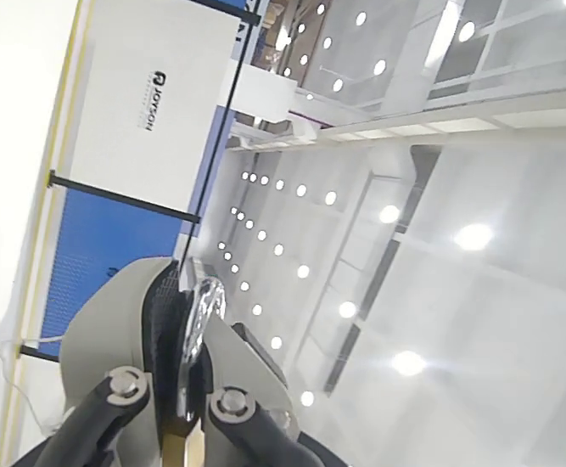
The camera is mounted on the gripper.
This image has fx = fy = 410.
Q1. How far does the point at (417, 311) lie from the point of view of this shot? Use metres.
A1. 4.98 m

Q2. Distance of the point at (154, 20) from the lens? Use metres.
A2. 2.61 m

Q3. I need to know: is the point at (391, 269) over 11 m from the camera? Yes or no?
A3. No

